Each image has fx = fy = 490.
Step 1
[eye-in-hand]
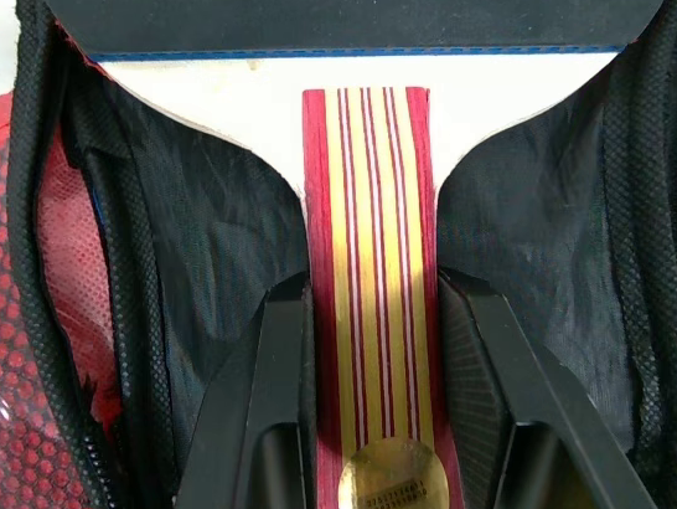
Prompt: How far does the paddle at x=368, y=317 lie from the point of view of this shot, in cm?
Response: 8.7

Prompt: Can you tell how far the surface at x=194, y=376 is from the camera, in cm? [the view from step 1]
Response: 11.1

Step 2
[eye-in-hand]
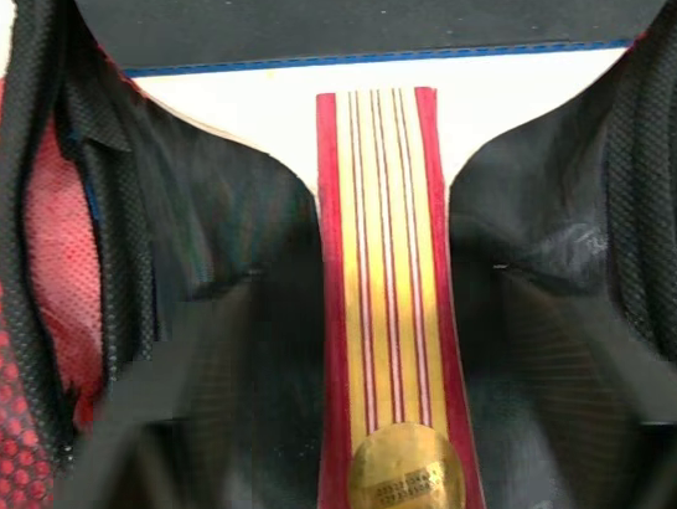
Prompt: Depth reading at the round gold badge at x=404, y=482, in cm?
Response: 8.5

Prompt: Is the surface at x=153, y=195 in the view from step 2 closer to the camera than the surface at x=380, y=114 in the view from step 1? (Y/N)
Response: N

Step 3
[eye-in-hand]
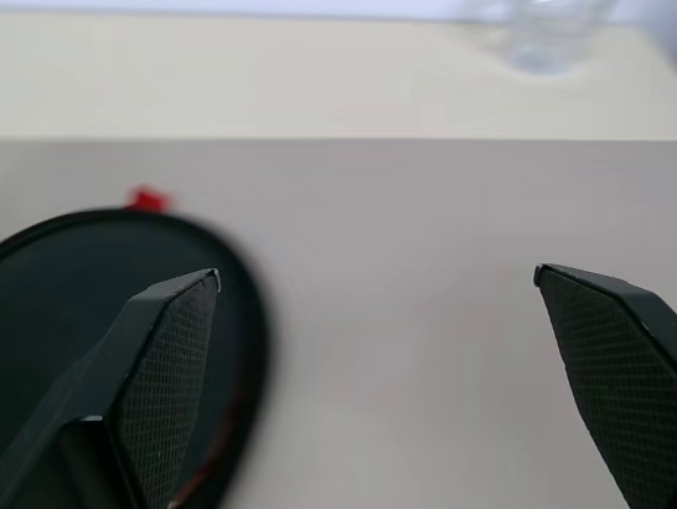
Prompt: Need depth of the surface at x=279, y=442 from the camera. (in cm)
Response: 24.1

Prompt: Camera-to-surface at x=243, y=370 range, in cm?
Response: 25.1

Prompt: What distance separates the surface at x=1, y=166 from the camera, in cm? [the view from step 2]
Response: 10.7

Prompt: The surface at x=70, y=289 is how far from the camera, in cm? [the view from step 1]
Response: 10.7

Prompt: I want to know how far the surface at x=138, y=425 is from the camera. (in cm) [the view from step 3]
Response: 6.6

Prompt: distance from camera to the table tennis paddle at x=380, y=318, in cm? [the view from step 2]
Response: 9.6

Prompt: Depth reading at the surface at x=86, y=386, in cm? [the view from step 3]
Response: 6.2

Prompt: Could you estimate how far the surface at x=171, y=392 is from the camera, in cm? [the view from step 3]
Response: 7.7

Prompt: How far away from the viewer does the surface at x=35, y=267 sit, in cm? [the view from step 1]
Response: 10.1

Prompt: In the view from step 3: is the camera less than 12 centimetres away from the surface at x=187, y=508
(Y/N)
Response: N

